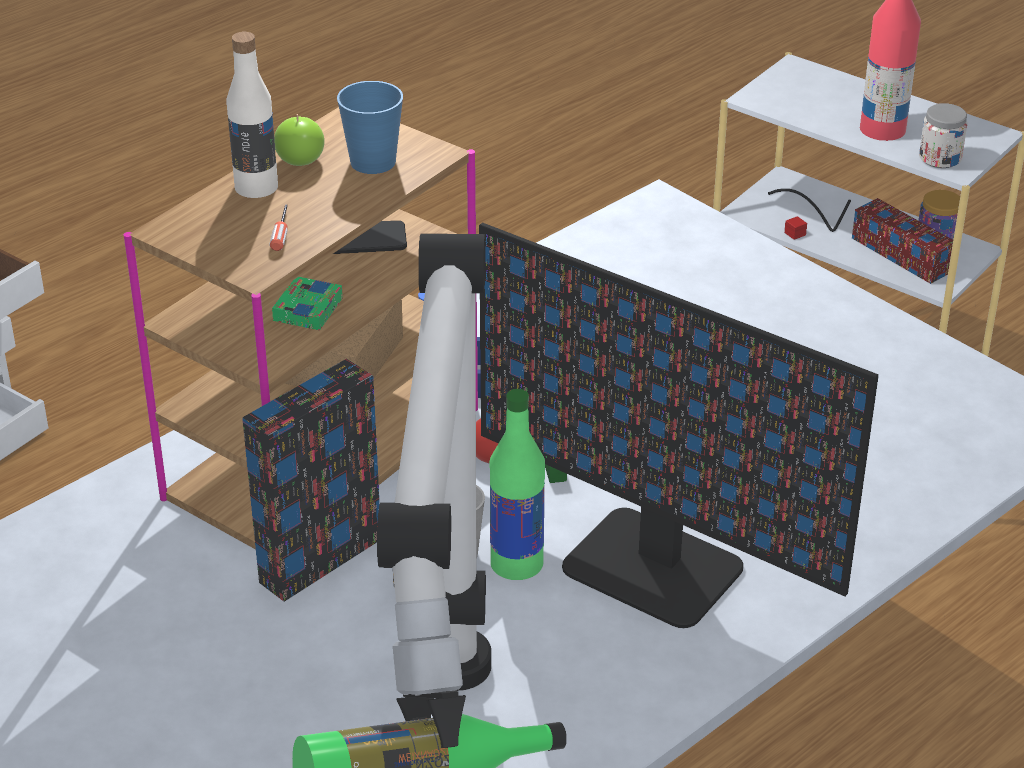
The distance from the camera to the bottle at (517, 496) is 277 cm.
Between the cup at (371, 124) and the surface at (660, 146), the more distant from the lens is the surface at (660, 146).
Looking through the camera, the surface at (472, 190) is about 292 cm away.
When the surface at (435, 344) and the box at (313, 478) are compared by distance to the camera, the closer is the surface at (435, 344).
From the lens, the surface at (784, 481) is about 264 cm away.
The z-distance from the camera to the surface at (765, 592) is 285 cm.
The surface at (488, 443) appears at a camera distance of 302 cm.
